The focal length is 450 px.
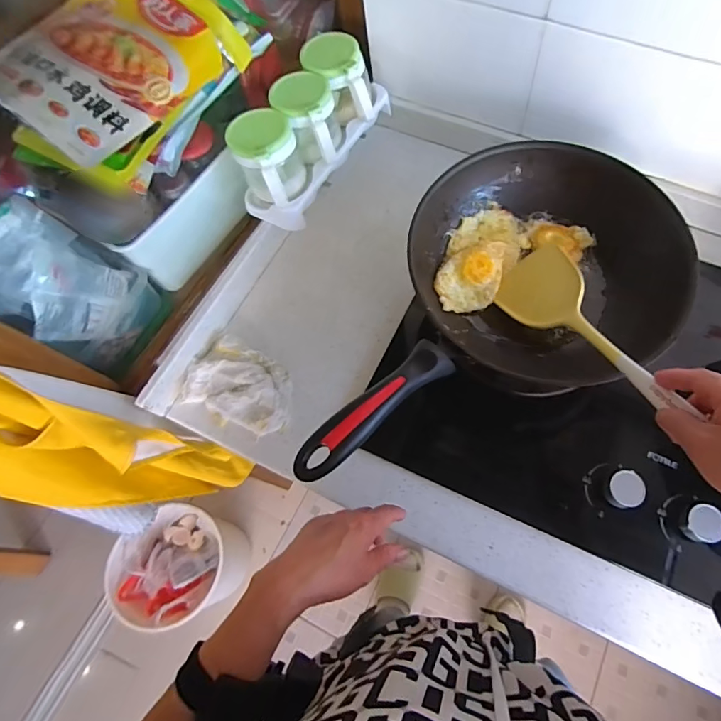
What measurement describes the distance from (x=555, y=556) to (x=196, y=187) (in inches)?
25.58

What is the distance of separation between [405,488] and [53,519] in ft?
4.07

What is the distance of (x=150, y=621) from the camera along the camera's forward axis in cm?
101.0

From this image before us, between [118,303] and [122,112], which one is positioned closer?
[122,112]

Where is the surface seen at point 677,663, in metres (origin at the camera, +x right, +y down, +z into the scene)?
(0.336, 0.319, 0.434)

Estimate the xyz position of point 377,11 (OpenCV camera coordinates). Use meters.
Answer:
(0.030, -0.482, 0.617)

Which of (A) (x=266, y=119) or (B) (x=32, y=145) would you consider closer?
(B) (x=32, y=145)

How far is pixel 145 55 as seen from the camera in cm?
52.4

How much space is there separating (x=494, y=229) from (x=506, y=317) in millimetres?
121

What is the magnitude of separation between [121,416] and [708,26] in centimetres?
80.9

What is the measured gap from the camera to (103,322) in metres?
0.61

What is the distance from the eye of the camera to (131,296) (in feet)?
2.08

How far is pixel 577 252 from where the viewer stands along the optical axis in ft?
1.77

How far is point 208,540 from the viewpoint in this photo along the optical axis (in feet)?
3.77

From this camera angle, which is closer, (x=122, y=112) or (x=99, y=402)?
(x=122, y=112)

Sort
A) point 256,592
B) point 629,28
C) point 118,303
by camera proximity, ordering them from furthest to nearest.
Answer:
point 118,303 > point 629,28 > point 256,592

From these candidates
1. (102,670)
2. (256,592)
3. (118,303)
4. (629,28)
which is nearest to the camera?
(256,592)

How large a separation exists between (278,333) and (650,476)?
59.3 centimetres

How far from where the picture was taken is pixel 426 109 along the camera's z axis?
2.336ft

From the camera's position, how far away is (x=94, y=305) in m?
0.59

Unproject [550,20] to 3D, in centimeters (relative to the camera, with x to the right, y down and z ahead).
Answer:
(23.1, -40.9, 50.8)

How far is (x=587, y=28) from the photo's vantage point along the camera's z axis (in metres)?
0.50

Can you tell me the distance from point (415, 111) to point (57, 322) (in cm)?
58.1
